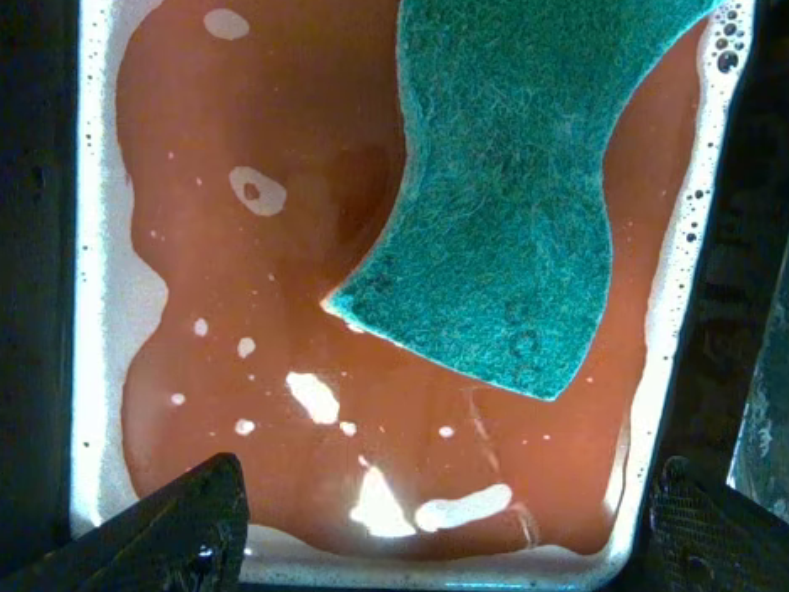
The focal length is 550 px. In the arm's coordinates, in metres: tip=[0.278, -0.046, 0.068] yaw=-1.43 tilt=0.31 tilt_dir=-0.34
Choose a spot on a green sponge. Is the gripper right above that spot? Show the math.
Green sponge: at (517, 189)
Where the gripper would land: (414, 362)
Error right in the image ≈ 0.023 m
Error up in the image ≈ 0.051 m
Image right, in the arm's axes = (cos(yaw), sin(yaw)) = (cos(-1.43), sin(-1.43)) = (0.140, -0.990)
Image up, in the arm's axes = (-sin(yaw), cos(yaw)) = (0.990, 0.140)
Move = error right · image right + error up · image up = 0.023 · (0.140, -0.990) + 0.051 · (0.990, 0.140) = (0.054, -0.016) m
Goal = tip + move = (0.278, -0.046) + (0.054, -0.016) = (0.332, -0.062) m
Length of the move = √(0.054² + (-0.016)²) = 0.056 m
Lined up (within 0.02 m)? 0.056 ≥ 0.02, so no
